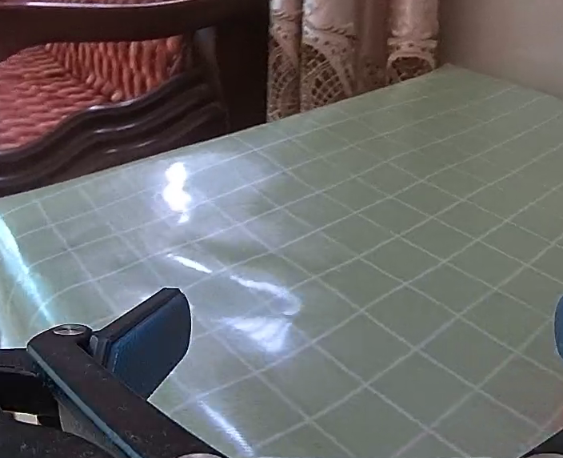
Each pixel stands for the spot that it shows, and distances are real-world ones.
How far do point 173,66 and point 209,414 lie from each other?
686 millimetres

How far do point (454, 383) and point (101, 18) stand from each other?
0.568m

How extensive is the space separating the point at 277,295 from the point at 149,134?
0.532 metres

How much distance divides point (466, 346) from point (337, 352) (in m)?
0.063

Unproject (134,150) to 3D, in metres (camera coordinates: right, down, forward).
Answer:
(-0.197, -0.099, 0.779)

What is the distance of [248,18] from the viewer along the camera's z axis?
0.767 meters

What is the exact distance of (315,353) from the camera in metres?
0.280

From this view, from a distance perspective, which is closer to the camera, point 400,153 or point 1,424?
point 1,424

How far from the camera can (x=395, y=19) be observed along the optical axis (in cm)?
67.8

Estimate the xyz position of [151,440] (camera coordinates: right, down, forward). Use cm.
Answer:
(-1.7, 2.7, 7.2)

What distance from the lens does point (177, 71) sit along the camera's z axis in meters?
0.843

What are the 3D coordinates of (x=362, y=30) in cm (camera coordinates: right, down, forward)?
(9.6, -24.0, 69.4)

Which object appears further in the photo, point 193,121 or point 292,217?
point 193,121

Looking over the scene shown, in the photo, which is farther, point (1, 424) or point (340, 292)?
point (340, 292)

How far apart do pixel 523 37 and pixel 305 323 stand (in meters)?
0.496

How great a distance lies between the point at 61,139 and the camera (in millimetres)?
737

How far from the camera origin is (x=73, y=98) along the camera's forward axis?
1.033 m

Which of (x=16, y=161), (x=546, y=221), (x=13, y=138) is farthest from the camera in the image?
(x=13, y=138)

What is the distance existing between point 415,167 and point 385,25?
1.081ft

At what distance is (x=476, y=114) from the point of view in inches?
20.99

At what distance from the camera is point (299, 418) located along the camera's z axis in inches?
9.65

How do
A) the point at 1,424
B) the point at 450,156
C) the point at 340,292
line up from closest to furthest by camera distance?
1. the point at 1,424
2. the point at 340,292
3. the point at 450,156

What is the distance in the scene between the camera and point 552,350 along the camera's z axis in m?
0.271
